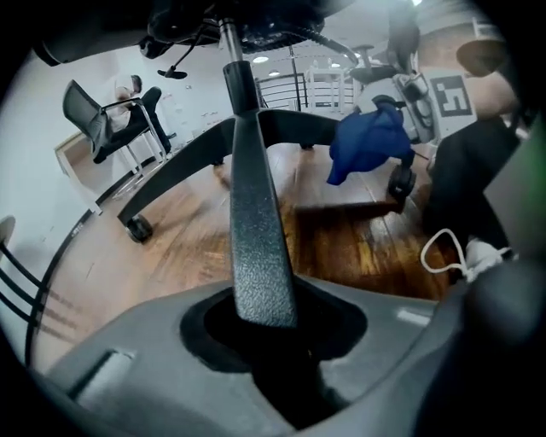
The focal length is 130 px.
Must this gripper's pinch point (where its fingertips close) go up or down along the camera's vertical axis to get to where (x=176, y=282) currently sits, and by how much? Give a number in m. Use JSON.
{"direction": "down", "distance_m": 0.055}

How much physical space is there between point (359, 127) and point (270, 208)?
155mm

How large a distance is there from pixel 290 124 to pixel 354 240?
19.6cm

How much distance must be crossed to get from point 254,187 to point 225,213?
0.188m

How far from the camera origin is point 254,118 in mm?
147

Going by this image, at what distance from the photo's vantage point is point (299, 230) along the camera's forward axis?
0.198 m

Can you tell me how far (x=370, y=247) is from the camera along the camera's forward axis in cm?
15.2

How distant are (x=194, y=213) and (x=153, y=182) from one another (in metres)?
0.121

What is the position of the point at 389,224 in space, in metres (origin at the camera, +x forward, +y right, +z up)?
(0.166, 0.191, -0.015)

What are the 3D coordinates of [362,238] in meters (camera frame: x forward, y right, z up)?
(0.165, 0.132, -0.033)

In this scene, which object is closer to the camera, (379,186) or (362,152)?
(362,152)

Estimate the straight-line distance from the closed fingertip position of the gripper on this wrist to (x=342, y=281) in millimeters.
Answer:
81

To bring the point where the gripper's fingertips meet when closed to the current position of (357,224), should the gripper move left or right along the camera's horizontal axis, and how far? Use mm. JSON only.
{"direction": "right", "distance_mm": 129}

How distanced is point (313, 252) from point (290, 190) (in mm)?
159

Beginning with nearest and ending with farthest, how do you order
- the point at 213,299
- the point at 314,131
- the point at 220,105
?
the point at 213,299, the point at 314,131, the point at 220,105

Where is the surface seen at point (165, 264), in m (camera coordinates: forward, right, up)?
(0.198, -0.204, -0.093)

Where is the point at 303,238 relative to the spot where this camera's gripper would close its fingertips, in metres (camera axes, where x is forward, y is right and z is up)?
(0.077, 0.039, 0.019)

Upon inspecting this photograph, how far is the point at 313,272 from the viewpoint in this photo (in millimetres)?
146

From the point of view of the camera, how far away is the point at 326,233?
0.608 ft

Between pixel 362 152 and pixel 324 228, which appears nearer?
pixel 362 152

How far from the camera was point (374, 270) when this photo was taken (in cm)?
12.9

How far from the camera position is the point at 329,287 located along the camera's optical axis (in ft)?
0.265

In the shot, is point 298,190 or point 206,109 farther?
point 206,109

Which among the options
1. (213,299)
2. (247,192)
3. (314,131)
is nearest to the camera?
(213,299)

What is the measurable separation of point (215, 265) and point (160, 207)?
379mm

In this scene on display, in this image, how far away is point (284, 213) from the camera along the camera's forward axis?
9.18 inches

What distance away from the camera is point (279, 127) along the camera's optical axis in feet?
0.555
